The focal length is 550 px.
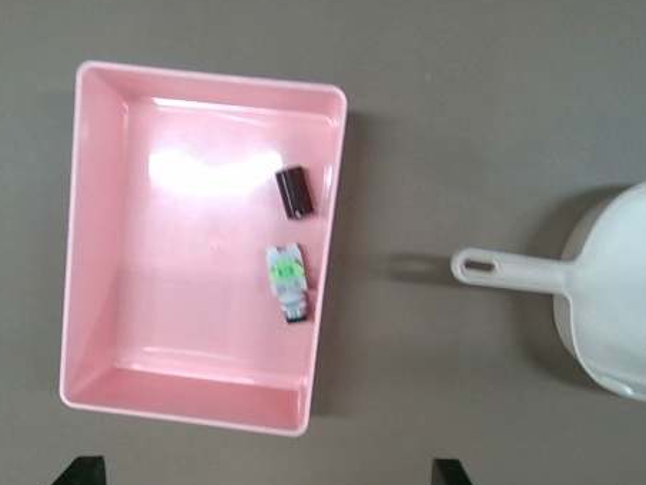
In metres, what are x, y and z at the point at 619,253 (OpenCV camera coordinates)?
(0.314, 0.012, 0.595)

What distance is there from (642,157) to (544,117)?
11.2cm

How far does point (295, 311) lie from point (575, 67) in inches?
15.05

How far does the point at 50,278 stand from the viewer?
1.981ft

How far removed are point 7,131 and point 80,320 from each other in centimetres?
23.0

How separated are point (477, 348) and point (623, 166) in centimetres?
24.5

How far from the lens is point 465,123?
591 millimetres

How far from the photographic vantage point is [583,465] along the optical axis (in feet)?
2.010

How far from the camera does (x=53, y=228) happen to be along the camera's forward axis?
0.601m

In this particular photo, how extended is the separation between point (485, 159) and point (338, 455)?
0.364m

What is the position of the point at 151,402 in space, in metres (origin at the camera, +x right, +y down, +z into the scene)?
(-0.172, 0.161, 0.538)

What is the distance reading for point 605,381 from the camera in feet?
1.958

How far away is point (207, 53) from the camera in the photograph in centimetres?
58.8

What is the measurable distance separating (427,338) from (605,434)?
229mm

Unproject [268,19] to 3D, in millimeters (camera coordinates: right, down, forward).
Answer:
(-57, -230, 586)

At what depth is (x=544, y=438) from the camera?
61.1 cm

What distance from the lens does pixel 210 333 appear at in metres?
0.606

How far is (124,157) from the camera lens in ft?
1.946
